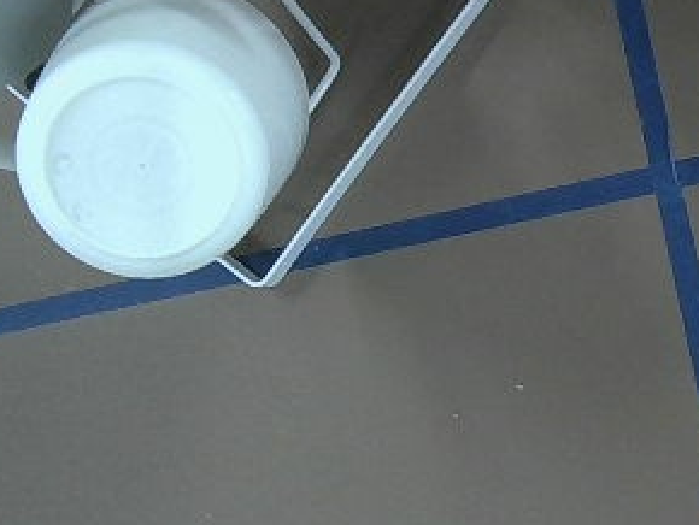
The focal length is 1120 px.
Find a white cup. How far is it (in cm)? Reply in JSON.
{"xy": [169, 109], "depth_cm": 25.7}
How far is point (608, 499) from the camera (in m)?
0.398
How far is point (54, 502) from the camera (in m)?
0.424
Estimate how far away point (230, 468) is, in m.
0.416
